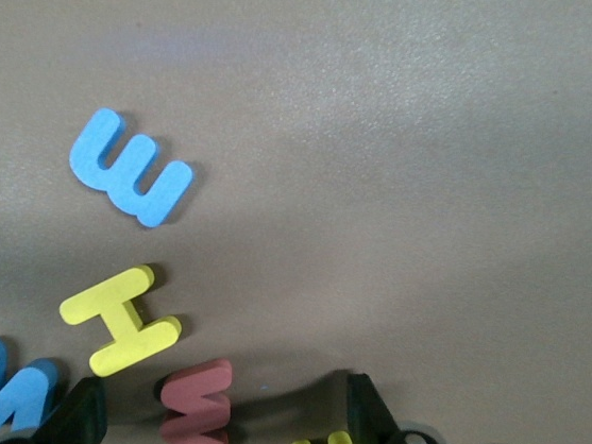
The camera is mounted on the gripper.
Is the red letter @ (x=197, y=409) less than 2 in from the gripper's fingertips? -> yes
